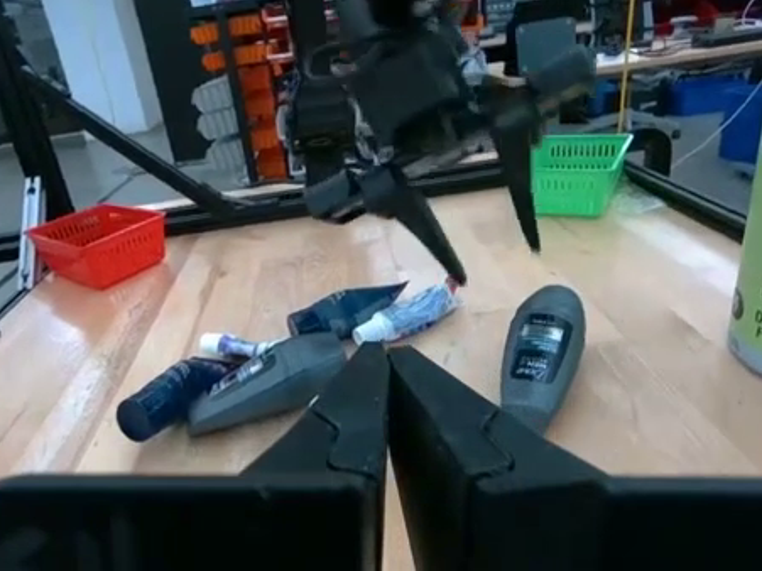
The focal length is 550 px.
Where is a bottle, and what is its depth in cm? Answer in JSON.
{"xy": [541, 355], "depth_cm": 33.1}
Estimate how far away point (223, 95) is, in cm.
265.6
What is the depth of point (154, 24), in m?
3.329
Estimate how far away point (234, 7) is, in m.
2.426
